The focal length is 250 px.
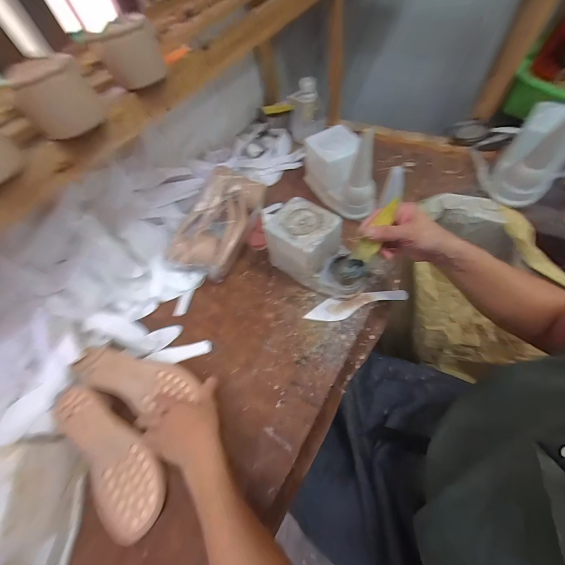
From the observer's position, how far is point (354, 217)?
0.578 m

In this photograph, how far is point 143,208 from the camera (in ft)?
1.980

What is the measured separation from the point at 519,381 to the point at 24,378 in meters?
0.741

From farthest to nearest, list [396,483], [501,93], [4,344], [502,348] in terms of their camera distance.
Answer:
[501,93], [502,348], [4,344], [396,483]

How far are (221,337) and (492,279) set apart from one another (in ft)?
1.492

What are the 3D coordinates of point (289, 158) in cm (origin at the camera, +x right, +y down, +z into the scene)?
(2.0, -34.6, 70.4)

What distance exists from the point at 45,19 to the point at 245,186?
46.3cm

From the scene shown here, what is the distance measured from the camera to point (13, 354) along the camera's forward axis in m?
0.460

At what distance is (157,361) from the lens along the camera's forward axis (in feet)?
1.553

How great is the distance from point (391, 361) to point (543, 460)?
1.284 feet

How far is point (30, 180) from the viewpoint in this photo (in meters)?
0.258

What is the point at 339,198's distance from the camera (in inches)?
22.60

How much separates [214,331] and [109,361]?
0.189m

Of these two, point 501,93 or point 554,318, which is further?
point 501,93

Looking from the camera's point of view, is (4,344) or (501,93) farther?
(501,93)

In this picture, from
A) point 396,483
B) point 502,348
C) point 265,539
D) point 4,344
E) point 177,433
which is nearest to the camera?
point 265,539

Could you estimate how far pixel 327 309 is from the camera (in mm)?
490

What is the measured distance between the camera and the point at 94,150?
29.5 cm

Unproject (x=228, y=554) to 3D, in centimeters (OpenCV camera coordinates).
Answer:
(-5.7, 28.6, 26.6)

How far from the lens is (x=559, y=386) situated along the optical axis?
23.0 centimetres

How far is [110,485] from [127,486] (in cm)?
2.7

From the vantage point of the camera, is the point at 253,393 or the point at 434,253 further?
the point at 253,393

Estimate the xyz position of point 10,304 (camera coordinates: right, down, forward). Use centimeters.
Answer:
(-51.9, 4.2, 48.2)
